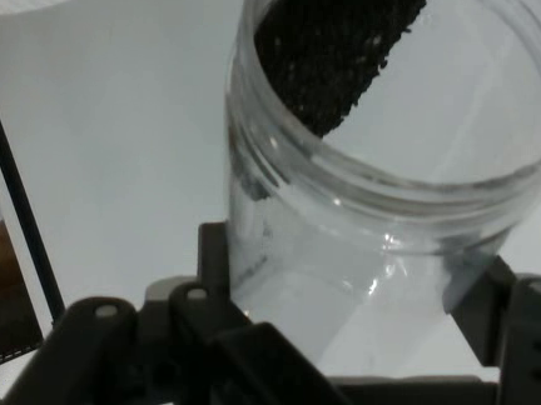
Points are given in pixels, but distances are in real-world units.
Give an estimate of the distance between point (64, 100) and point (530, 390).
100 cm

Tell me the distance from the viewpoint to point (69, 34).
104 cm

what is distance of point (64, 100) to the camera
105 cm

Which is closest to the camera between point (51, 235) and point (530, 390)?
Point (530, 390)

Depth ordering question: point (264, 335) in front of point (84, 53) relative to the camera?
Yes

